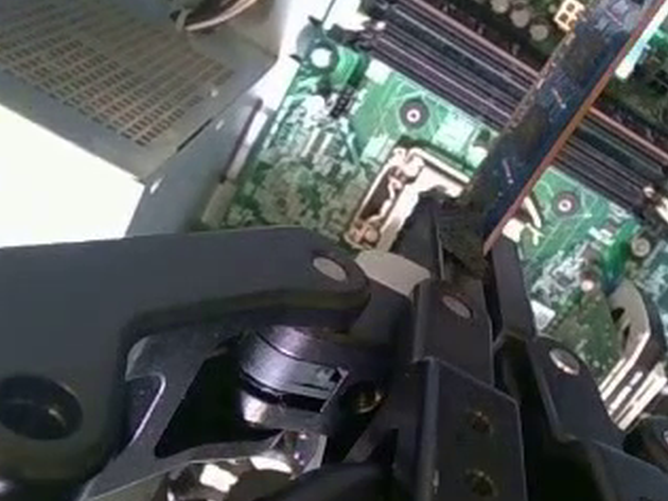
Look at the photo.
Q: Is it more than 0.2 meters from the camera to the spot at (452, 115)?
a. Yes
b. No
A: a
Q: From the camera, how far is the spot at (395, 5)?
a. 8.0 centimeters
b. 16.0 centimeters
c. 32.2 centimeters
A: c
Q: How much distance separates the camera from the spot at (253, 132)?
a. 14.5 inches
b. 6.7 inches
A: a
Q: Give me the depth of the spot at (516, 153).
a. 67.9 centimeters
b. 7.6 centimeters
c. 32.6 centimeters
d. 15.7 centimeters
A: d
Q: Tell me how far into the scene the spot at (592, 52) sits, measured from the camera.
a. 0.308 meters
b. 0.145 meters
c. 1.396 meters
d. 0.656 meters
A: b
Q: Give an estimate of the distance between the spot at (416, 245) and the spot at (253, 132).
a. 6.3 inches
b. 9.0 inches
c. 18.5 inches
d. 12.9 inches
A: b
